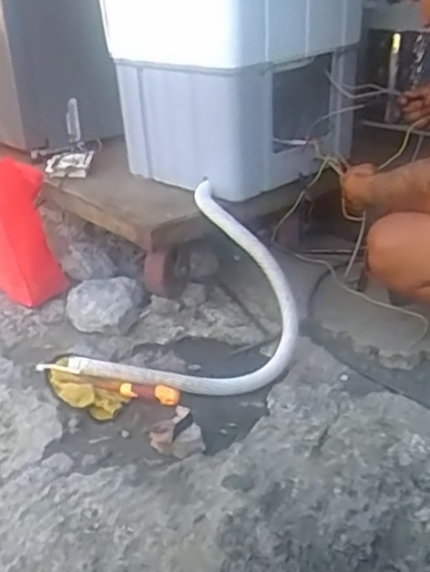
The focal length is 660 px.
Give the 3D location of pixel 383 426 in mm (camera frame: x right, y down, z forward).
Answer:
(284, 237, 1107)

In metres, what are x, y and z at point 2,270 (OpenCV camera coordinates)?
(-0.492, -0.037, 1.529)

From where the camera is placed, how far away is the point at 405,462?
1.040 m

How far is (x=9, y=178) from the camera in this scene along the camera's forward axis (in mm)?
1458

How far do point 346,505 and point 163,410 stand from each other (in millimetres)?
401

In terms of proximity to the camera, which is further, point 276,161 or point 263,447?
point 276,161

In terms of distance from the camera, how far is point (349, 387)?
1222 millimetres

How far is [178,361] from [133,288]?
23.1 cm

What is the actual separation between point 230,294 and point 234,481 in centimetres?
57.9

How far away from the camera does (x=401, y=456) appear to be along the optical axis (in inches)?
41.27

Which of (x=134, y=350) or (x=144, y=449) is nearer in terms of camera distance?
(x=144, y=449)

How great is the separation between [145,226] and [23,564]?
0.701m

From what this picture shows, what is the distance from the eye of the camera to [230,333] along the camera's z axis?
1407mm

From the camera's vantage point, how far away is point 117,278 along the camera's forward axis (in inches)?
59.17

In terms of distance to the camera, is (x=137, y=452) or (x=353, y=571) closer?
(x=353, y=571)

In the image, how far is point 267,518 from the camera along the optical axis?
37.17 inches

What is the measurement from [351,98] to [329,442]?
76.8 centimetres

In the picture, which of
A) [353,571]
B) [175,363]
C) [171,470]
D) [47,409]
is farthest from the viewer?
[175,363]

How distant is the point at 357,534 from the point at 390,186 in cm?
56.3

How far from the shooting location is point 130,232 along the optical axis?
1.378 metres

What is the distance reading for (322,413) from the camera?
1.147m

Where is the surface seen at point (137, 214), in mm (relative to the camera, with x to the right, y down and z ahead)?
(-162, -148, 1388)

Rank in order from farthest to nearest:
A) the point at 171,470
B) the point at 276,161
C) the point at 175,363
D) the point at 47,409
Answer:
1. the point at 276,161
2. the point at 175,363
3. the point at 47,409
4. the point at 171,470
